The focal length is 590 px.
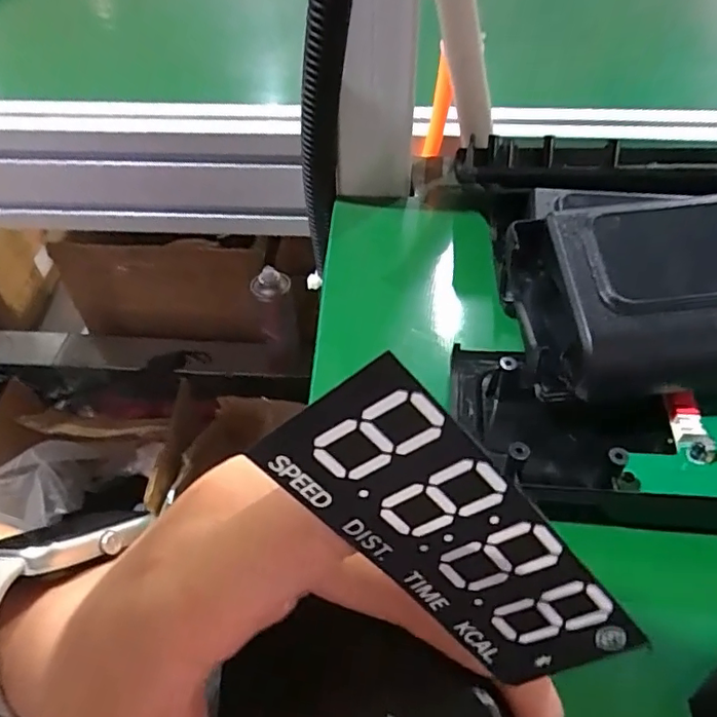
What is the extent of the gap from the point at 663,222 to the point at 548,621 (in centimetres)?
15.0

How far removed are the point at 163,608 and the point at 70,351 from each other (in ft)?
3.695

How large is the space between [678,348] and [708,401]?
2.5 centimetres

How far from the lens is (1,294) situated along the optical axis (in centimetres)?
130.9

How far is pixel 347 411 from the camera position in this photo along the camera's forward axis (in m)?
0.091

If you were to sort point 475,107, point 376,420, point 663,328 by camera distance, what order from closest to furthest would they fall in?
point 376,420 → point 663,328 → point 475,107

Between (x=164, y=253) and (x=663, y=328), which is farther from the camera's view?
(x=164, y=253)

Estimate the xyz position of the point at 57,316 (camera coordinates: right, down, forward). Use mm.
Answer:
(-851, -117, 1661)

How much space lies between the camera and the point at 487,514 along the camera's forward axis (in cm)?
9.9

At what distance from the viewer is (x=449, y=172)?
1.109 ft

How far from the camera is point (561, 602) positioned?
0.350ft

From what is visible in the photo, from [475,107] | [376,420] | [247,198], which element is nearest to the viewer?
[376,420]

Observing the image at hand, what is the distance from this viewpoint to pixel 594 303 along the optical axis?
19.3 centimetres

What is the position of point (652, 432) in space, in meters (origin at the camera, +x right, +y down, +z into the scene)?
(0.103, 0.026, 0.206)

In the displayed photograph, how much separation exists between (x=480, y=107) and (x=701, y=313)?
0.766 feet

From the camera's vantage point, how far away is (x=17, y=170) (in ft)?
1.354

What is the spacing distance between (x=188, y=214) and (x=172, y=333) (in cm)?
75.0

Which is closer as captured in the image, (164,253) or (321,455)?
(321,455)

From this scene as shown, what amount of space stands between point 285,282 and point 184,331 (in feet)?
0.961

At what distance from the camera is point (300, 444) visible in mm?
94

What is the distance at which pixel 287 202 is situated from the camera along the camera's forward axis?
1.358 feet

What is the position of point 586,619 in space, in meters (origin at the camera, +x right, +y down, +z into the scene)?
(0.042, 0.048, 0.108)

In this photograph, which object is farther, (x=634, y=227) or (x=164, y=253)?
(x=164, y=253)
